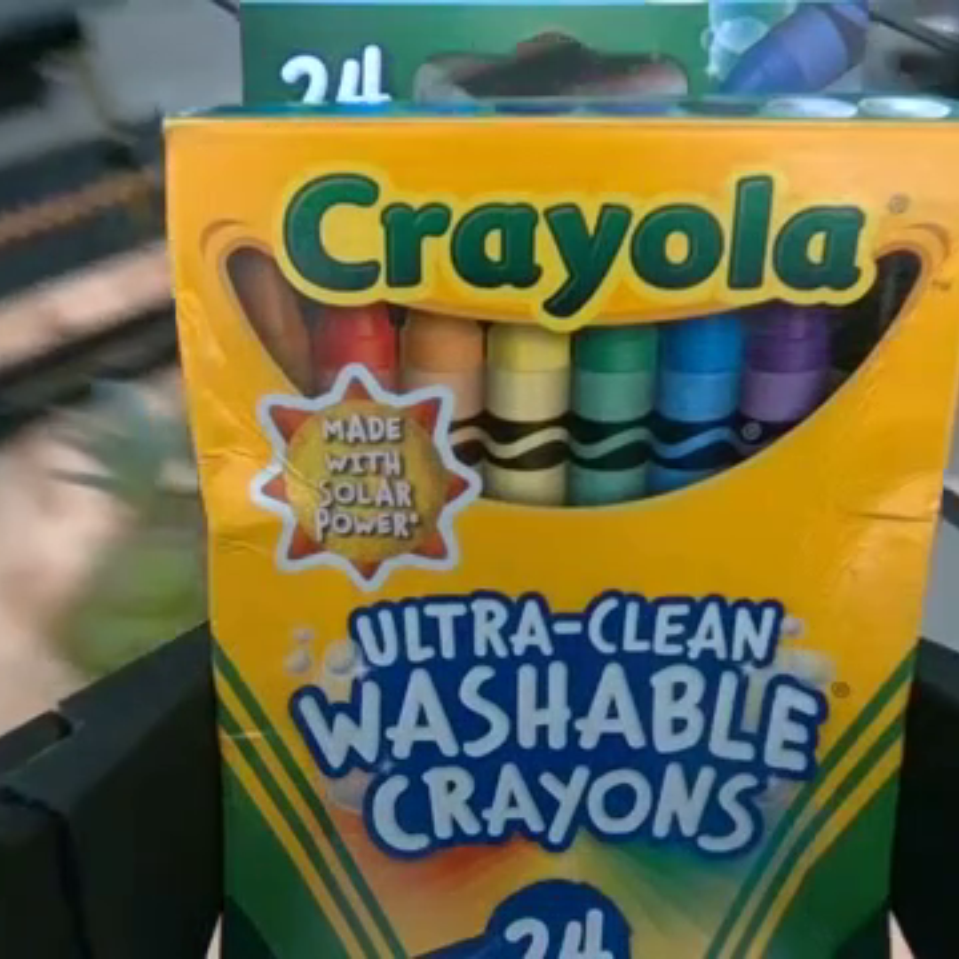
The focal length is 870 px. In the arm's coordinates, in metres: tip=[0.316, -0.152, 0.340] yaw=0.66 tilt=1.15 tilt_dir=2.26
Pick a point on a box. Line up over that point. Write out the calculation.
Box: at (568, 507)
Spot straight below the gripper: (549, 633)
Offset right in the image ≈ 0.001 m
Offset up in the image ≈ -0.012 m (measured in the arm's xy plane; from this camera angle, the point appears above the landing spot)
Image right, in the arm's axes = (cos(yaw), sin(yaw)) = (cos(0.66), sin(0.66)) = (0.790, 0.613)
Image up, in the arm's axes = (-sin(yaw), cos(yaw)) = (-0.613, 0.790)
Move = offset right * image right + offset up * image up = 0.001 * (0.790, 0.613) + (-0.012) * (-0.613, 0.790) = (0.008, -0.009) m
New position = tip + move = (0.316, -0.152) + (0.008, -0.009) = (0.324, -0.161) m
Length of the move = sqrt(0.008^2 + (-0.009)^2) = 0.012 m
Already lined up (within 0.02 m)? 0.012 < 0.02, so yes
